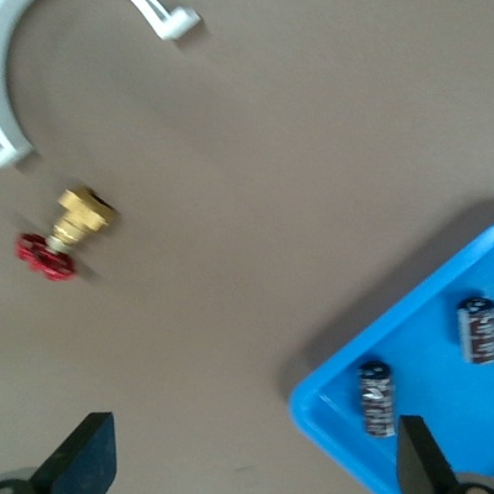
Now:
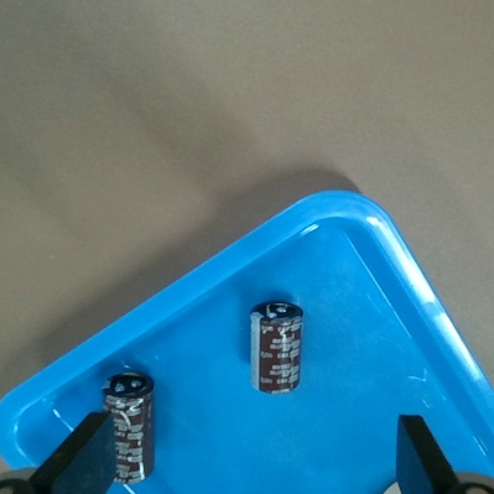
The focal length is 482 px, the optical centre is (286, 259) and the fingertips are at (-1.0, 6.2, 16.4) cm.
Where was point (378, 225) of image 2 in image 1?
out of view
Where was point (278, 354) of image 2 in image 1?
[483, 336]
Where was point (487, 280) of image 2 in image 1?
out of view
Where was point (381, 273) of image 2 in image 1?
out of view
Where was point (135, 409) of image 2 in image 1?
[383, 386]
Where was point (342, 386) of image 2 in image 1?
out of view
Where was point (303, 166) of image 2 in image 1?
[480, 199]
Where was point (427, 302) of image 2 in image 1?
out of view
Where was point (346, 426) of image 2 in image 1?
out of view
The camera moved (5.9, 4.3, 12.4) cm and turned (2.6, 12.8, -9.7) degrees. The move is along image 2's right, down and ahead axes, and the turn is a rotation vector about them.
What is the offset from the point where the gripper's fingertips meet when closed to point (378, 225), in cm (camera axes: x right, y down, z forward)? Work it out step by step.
Same point in image 1: out of view, so can't triangulate
Estimated depth ≈ 24.5 cm
Right of the camera = (x − centre x) × depth / focal length = (378 − 286) × 24.5 / 482 = 4.7 cm
Down from the camera = (y − centre y) × depth / focal length = (225 − 259) × 24.5 / 482 = -1.7 cm
Offset = (right, down, depth) − fingertips = (4.7, -1.7, 24.5) − (-1.0, 6.2, 16.4) = (5.7, -7.9, 8.1) cm
Is that point where the fingertips would close? no
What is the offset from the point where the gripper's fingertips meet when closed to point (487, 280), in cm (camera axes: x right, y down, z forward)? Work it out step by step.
Same point in image 1: out of view, so can't triangulate
Estimated depth ≈ 29.3 cm
Right of the camera = (x − centre x) × depth / focal length = (487 − 286) × 29.3 / 482 = 12.2 cm
Down from the camera = (y − centre y) × depth / focal length = (280 − 259) × 29.3 / 482 = 1.3 cm
Offset = (right, down, depth) − fingertips = (12.2, 1.3, 29.3) − (-1.0, 6.2, 16.4) = (13.2, -4.9, 12.9) cm
Is that point where the fingertips would close? no
